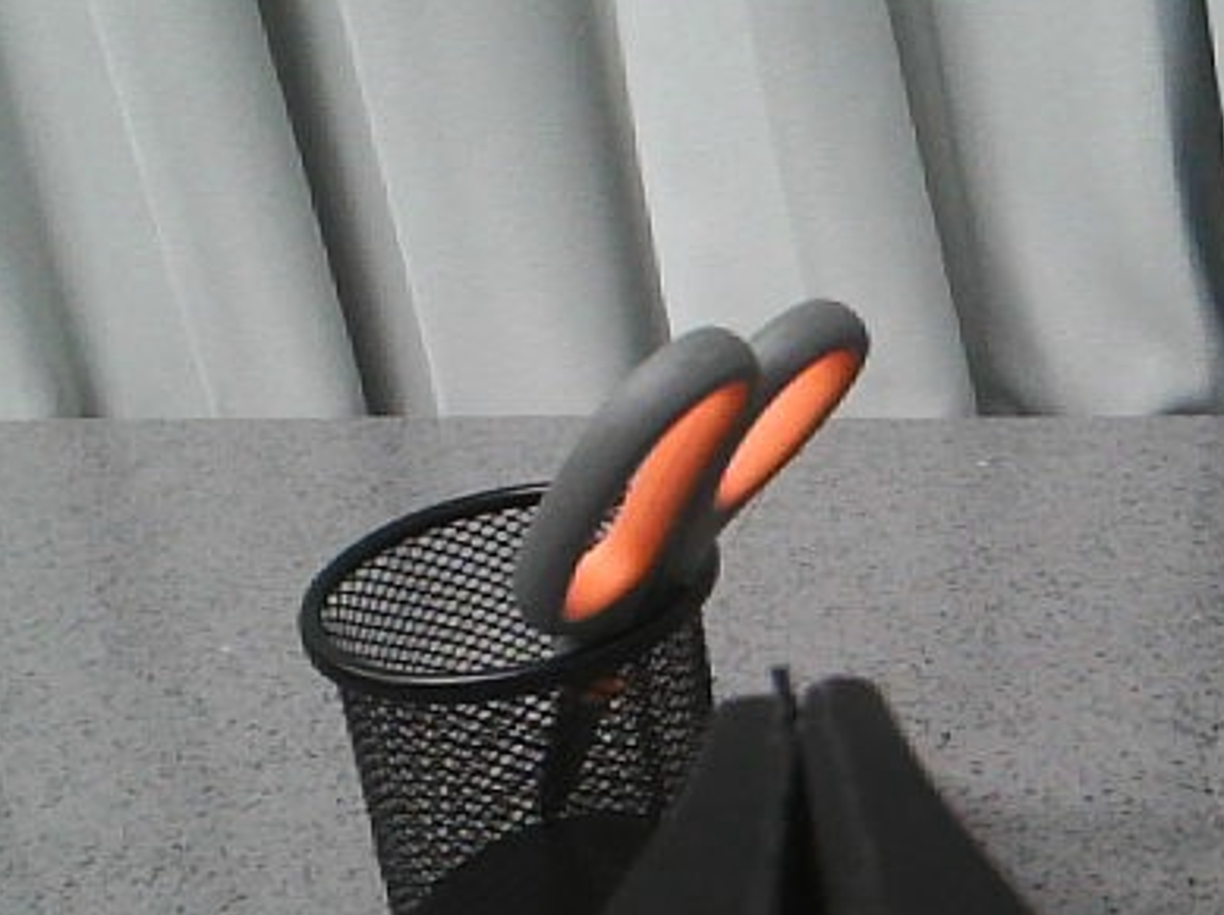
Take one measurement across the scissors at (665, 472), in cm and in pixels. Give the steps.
True size ≈ 7.5 cm
Edges: (541, 626), (802, 303)
Size in the image = √((802 - 541)² + (626 - 303)²) = 415 px
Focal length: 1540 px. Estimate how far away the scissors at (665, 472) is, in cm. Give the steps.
Depth = focal length × true size / size in the image = 1540 × 7.5 / 415 = 27.8 cm
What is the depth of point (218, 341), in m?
0.719
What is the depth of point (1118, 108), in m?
0.617
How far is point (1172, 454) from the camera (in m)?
0.575
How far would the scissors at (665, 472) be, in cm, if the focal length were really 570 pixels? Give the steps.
Depth = focal length × true size / size in the image = 570 × 7.5 / 415 = 10.3 cm
